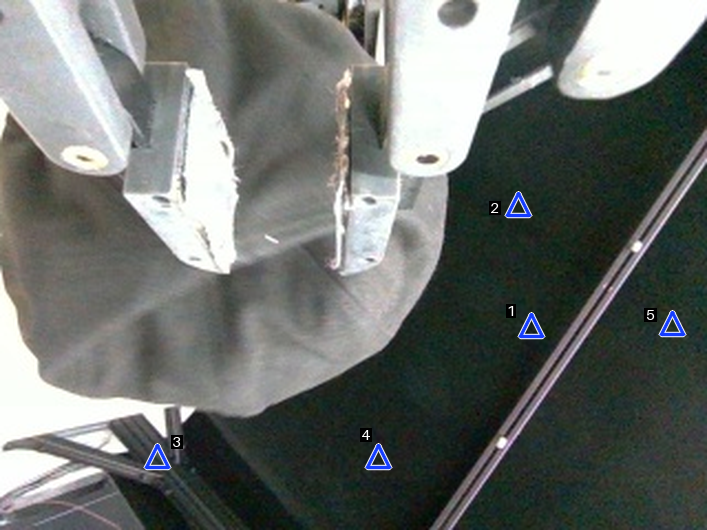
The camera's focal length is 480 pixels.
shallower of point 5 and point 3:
point 5
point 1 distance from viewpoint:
115 cm
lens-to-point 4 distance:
124 cm
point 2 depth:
121 cm
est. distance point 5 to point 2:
42 cm
